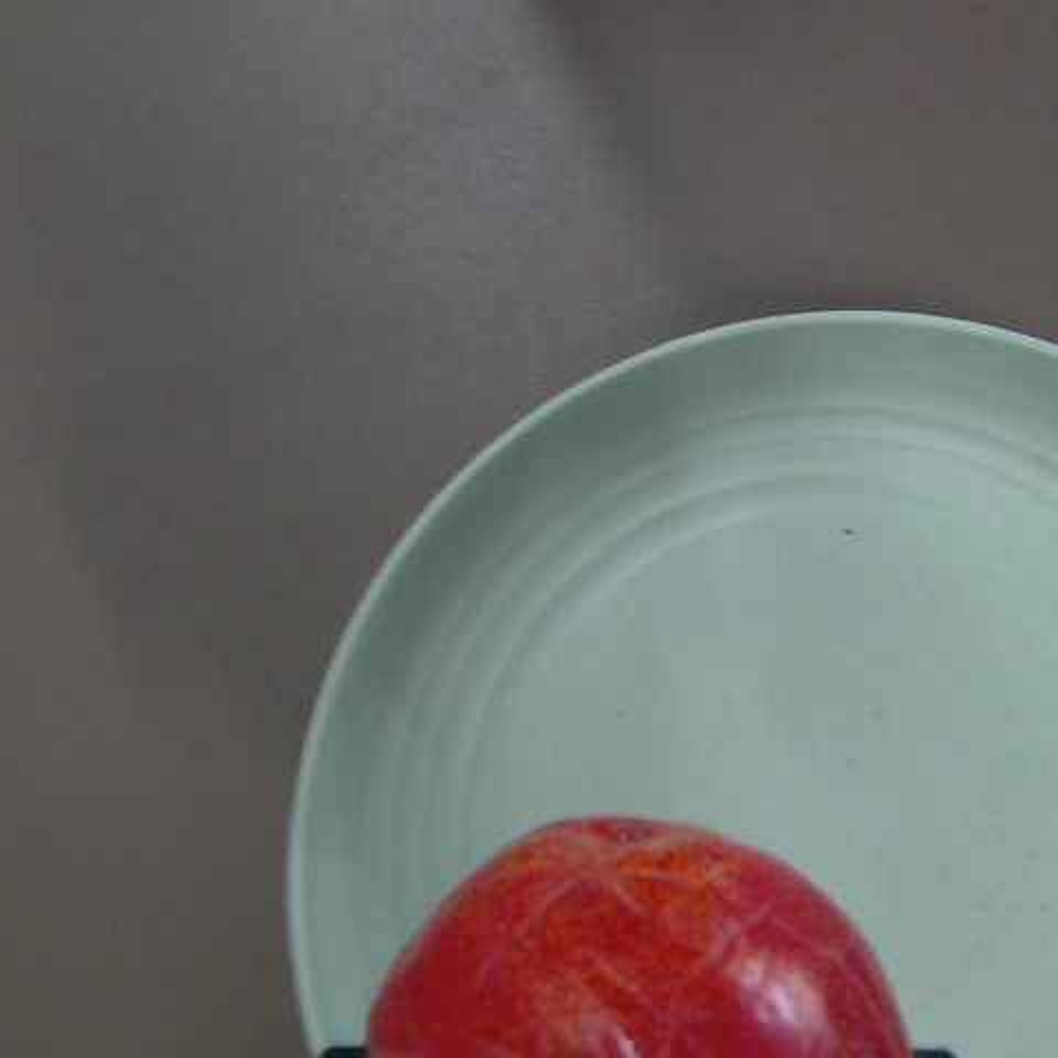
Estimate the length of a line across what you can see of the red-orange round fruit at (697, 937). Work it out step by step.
True span ≈ 7.5 cm
Edge pixels: (415, 937), (862, 937)
Span in the image = 862 - 415 = 447 px
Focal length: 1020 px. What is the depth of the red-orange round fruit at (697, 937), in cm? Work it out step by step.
Distance = focal length × true span / span in the image = 1020 × 7.5 / 447 = 17.1 cm
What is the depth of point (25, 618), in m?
0.26
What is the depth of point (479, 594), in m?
0.23
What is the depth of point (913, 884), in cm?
22.7
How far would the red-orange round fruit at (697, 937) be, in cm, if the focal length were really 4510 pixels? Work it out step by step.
Distance = focal length × true span / span in the image = 4510 × 7.5 / 447 = 75.7 cm
